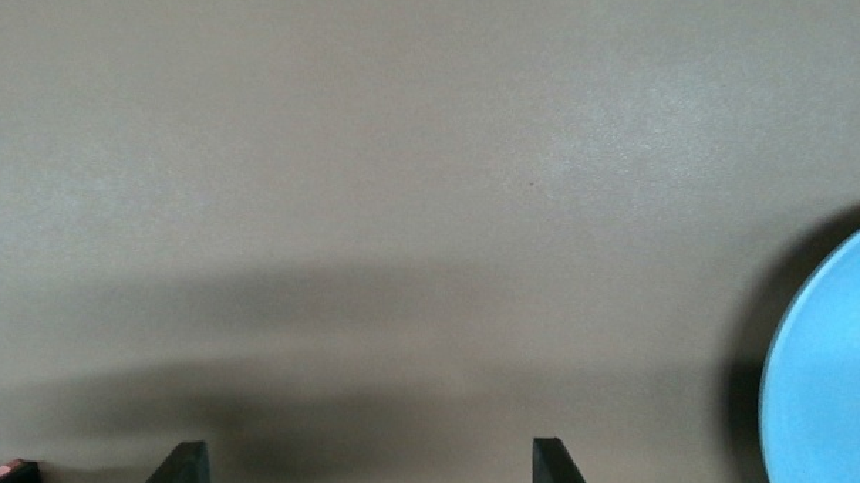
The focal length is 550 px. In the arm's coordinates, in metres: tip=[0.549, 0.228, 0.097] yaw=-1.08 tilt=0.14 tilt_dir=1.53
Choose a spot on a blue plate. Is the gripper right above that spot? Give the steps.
Blue plate: pixel (810, 381)
Where the gripper would land: (410, 363)
Gap right in the image ≈ 0.177 m
Gap up in the image ≈ -0.005 m
Image right, in the arm's axes = (cos(yaw), sin(yaw)) = (cos(-1.08), sin(-1.08)) = (0.471, -0.882)
Image up, in the arm's axes = (-sin(yaw), cos(yaw)) = (0.882, 0.471)
Move = gap right · image right + gap up · image up = 0.177 · (0.471, -0.882) + (-0.005) · (0.882, 0.471) = (0.079, -0.158) m
Target = tip + move = (0.549, 0.228) + (0.079, -0.158) = (0.628, 0.070) m
Distance to move = √(0.079² + (-0.158)²) = 0.177 m
Lined up (within 0.02 m)? 0.177 ≥ 0.02, so no
